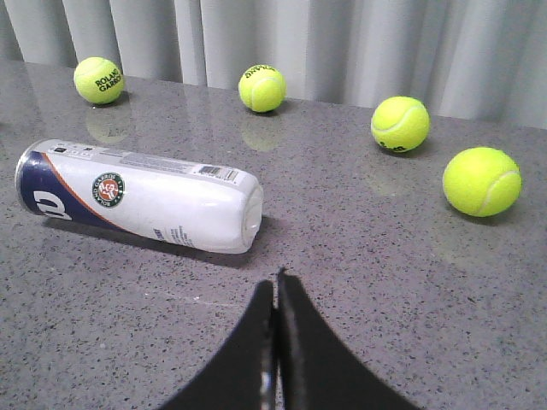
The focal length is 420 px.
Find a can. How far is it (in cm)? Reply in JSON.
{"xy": [203, 207], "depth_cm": 33.2}
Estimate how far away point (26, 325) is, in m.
0.307
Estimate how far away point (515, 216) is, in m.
0.419
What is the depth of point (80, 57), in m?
0.784
